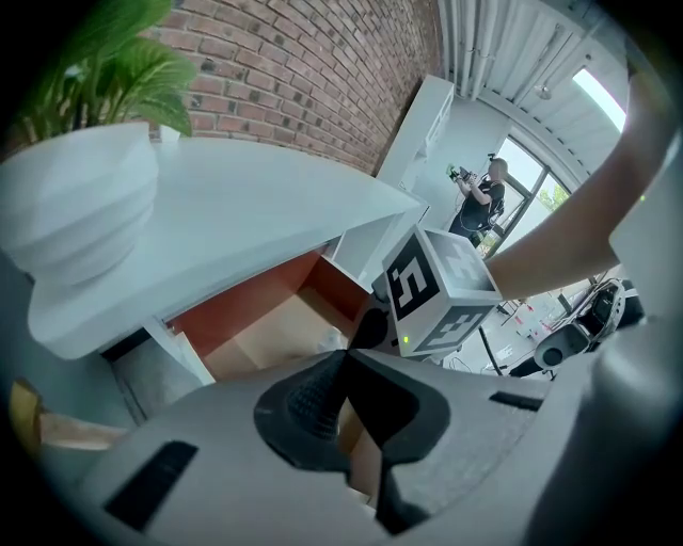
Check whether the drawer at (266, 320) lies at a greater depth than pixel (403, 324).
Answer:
Yep.
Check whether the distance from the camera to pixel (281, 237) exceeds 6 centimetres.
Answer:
Yep.
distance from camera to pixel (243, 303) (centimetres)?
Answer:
Approximately 21.4 centimetres.
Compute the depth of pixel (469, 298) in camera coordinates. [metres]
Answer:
Approximately 0.082 metres.
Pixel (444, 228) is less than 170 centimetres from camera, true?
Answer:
Nope.
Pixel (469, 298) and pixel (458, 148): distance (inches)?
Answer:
Approximately 122.3 inches.
